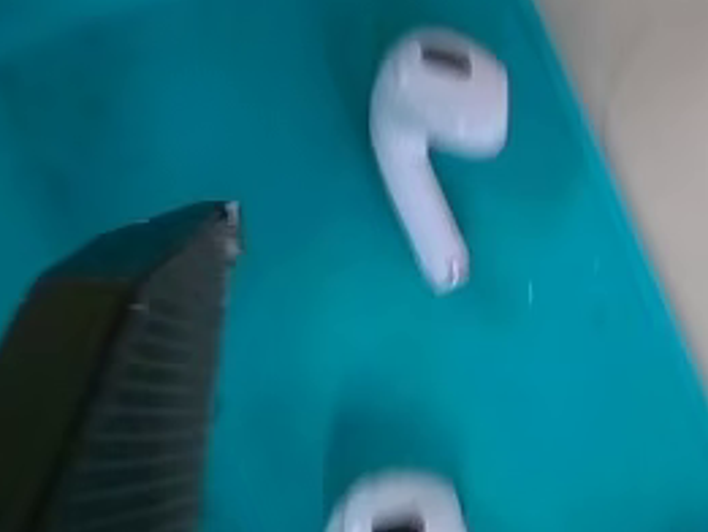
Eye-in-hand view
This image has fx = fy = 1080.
Q: Which is farther away in this picture, the spot at pixel (115, 302) or the spot at pixel (47, 226)?
A: The spot at pixel (47, 226).
Q: Tell me the distance from the viewpoint to the spot at pixel (579, 362). I need it in millimetres.
A: About 144 mm.
Q: What distance separates the spot at pixel (690, 419) from the camera? I need it in millimetres.
A: About 144 mm.
